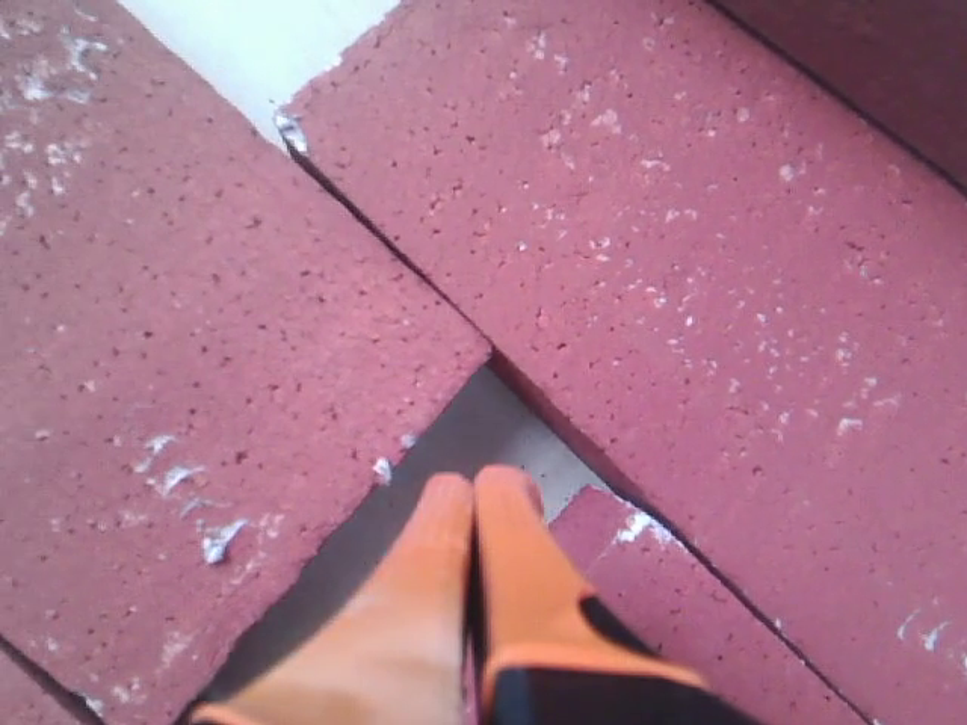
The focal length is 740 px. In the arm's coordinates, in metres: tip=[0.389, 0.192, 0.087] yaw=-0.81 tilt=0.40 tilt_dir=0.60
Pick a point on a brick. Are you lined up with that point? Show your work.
Brick: at (219, 351)
Spot straight below the gripper: (450, 452)
Gap right in the image ≈ -0.054 m
Gap up in the image ≈ 0.028 m
Image right, in the arm's axes = (cos(yaw), sin(yaw)) = (cos(-0.81), sin(-0.81)) = (0.689, -0.724)
Image up, in the arm's axes = (-sin(yaw), cos(yaw)) = (0.724, 0.689)
Move = gap right × image right + gap up × image up = -0.054 × (0.689, -0.724) + 0.028 × (0.724, 0.689) = (-0.017, 0.058) m
Goal = tip + move = (0.389, 0.192) + (-0.017, 0.058) = (0.372, 0.250) m
Distance to move = √((-0.017)² + 0.058²) = 0.060 m
Lined up (within 0.02 m)? 0.060 ≥ 0.02, so no
